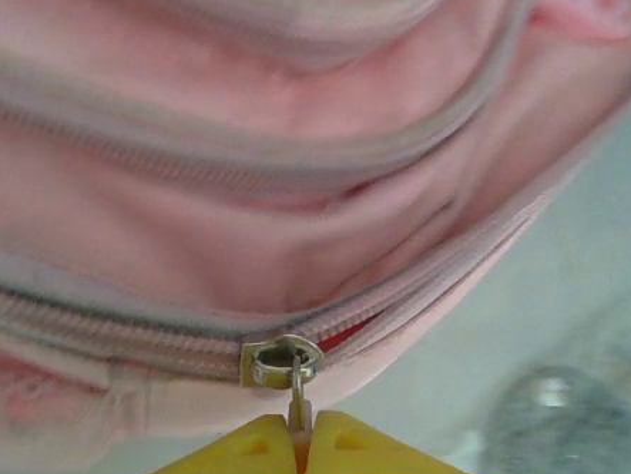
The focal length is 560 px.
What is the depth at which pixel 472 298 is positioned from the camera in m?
0.251

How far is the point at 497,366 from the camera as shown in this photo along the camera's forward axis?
0.249 meters

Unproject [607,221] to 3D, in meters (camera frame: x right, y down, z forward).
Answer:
(0.157, -0.008, 0.305)

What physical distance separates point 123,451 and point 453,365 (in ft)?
0.446

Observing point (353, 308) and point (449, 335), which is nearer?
point (353, 308)

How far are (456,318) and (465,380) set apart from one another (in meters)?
0.026

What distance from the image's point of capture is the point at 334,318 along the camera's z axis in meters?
0.139

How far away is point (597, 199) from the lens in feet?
1.000

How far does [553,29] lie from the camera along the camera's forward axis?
0.197m

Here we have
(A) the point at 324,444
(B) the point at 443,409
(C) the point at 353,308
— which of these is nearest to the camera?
(A) the point at 324,444

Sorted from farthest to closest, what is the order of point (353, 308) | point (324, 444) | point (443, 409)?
point (443, 409), point (353, 308), point (324, 444)

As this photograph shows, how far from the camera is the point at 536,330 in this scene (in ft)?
0.865

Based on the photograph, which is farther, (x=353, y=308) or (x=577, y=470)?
(x=577, y=470)

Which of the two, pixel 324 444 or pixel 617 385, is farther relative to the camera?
pixel 617 385

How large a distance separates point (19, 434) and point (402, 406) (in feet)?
0.455

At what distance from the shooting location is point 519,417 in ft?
0.810

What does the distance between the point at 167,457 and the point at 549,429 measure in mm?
171

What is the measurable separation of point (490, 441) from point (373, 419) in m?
0.058

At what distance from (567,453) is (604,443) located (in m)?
0.025

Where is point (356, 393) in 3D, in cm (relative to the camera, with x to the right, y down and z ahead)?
(1.6, 6.0, 21.5)

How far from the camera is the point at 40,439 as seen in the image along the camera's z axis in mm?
142

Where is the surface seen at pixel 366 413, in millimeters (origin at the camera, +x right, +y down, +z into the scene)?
(20, 68, 215)

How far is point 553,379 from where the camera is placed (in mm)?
261
